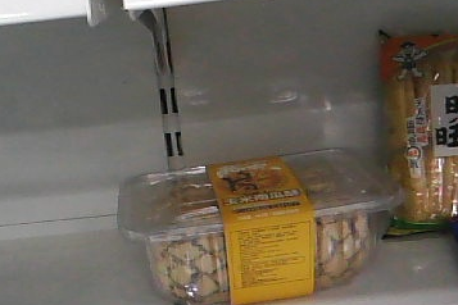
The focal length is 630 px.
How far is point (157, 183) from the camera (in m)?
0.61
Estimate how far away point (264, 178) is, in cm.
56.8
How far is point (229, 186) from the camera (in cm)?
55.9
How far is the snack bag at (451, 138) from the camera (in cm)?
61.6
